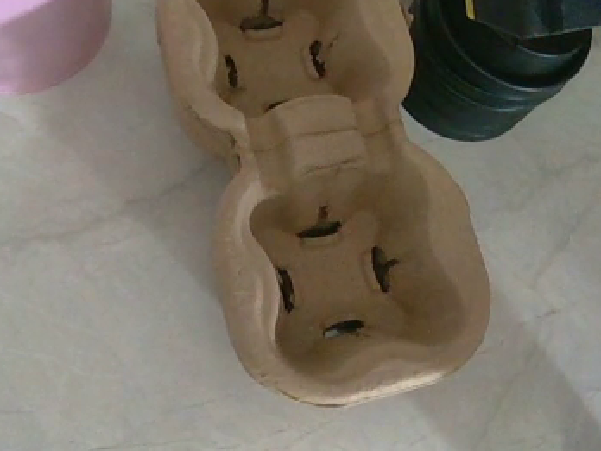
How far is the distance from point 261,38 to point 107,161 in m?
0.101

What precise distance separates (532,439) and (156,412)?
191mm

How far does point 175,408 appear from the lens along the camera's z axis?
1.049 feet

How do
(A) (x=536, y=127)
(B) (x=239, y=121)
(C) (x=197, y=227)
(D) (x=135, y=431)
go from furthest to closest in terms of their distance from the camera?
(A) (x=536, y=127) > (C) (x=197, y=227) > (D) (x=135, y=431) > (B) (x=239, y=121)

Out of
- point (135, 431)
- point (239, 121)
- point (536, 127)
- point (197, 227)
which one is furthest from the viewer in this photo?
point (536, 127)

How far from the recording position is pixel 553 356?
36.3cm

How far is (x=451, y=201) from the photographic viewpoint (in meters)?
0.292

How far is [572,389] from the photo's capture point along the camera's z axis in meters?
0.359

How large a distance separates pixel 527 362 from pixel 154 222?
0.209 meters

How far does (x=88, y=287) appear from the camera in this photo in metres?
0.329

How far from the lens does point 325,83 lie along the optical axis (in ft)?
1.119

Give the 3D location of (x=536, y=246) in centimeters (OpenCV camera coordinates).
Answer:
(13.1, 1.2, 38.1)

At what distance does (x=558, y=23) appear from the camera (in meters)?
0.250

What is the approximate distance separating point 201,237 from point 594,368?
0.221m

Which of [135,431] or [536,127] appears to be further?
[536,127]

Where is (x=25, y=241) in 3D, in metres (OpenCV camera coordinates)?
(-0.136, 0.008, 0.330)

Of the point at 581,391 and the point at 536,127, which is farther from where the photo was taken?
the point at 536,127

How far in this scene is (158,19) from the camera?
294 millimetres

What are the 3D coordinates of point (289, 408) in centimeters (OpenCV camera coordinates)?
(-0.6, 9.0, 33.0)

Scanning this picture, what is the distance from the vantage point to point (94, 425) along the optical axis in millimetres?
311

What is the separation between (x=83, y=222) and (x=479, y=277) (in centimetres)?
19.3

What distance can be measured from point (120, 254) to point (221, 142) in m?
0.086

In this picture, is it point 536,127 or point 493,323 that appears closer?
point 493,323
